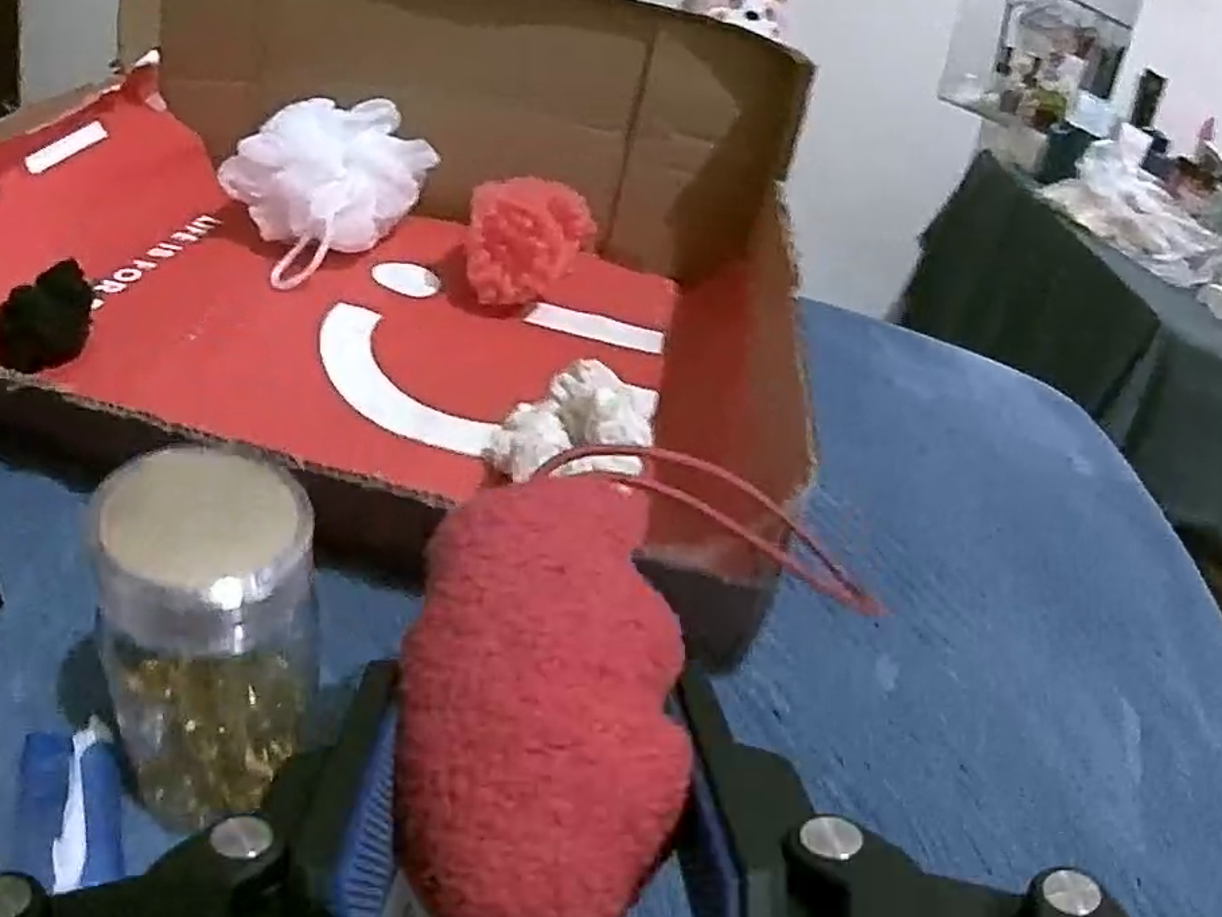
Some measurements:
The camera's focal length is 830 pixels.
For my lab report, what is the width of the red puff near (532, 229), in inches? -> 1.9 inches
